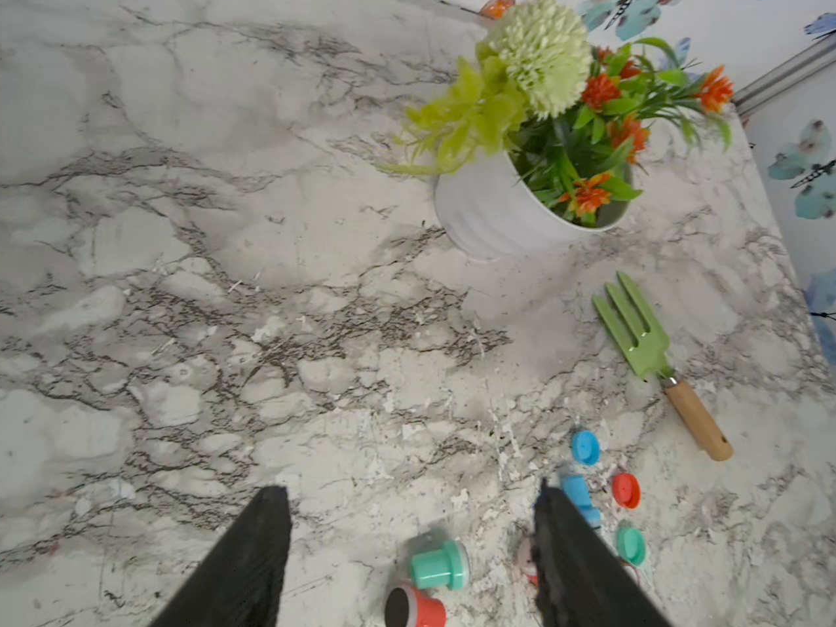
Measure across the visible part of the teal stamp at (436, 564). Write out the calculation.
Actual size ≈ 3.7 cm
Edge pixels: (409, 564), (468, 564)
Size in the image = 468 − 409 = 59 px
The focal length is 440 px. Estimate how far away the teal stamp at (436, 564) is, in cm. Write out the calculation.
Depth = focal length × actual size ÷ size in the image = 440 × 3.7 ÷ 59 = 27.6 cm
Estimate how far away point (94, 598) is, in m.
0.220
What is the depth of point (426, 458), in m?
0.318
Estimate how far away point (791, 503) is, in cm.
49.4
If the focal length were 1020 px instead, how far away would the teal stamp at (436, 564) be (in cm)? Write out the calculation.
Depth = focal length × actual size ÷ size in the image = 1020 × 3.7 ÷ 59 = 64.0 cm
